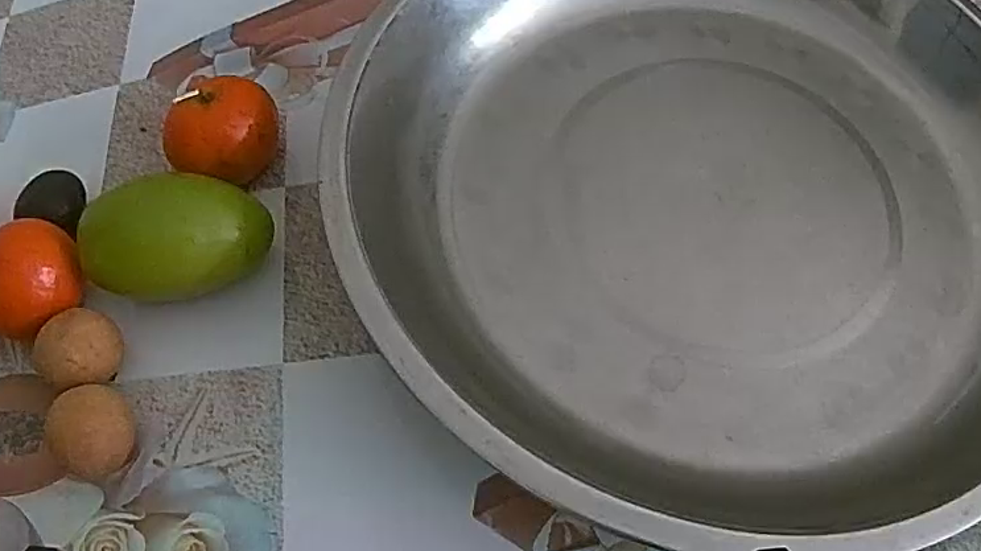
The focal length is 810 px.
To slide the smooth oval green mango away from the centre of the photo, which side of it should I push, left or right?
Right.
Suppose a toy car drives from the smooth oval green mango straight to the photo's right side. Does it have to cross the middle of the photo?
Yes.
